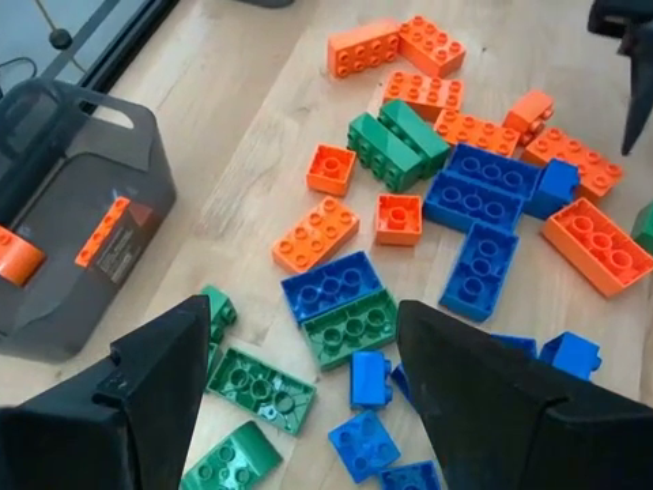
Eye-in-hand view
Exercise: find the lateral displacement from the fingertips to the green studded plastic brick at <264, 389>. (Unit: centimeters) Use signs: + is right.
-1.2

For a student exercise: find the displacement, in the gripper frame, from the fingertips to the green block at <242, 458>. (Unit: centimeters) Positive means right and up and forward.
[-2.5, -16.1, +11.8]

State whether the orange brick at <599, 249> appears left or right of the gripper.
right

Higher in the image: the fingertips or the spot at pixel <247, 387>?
the fingertips

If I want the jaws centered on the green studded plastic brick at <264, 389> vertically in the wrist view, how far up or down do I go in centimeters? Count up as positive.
-13.5

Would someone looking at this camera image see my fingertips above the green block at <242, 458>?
yes

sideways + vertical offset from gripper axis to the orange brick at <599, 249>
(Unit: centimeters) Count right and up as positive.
[+21.8, -4.7]

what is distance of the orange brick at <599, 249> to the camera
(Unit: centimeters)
30.0

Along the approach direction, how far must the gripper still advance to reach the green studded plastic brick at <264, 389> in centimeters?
15.0

